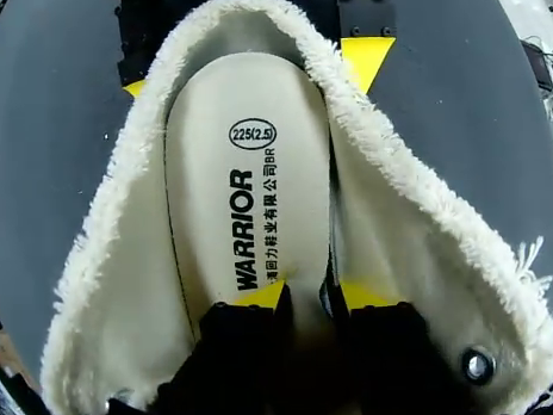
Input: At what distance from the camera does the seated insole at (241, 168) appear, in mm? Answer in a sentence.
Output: The seated insole at (241, 168) sits about 91 mm away.
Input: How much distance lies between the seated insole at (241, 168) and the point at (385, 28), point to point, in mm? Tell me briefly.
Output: About 73 mm apart.
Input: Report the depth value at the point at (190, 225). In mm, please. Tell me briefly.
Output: Depth: 95 mm.
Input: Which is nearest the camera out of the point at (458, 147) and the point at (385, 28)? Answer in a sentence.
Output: The point at (385, 28) is nearer.
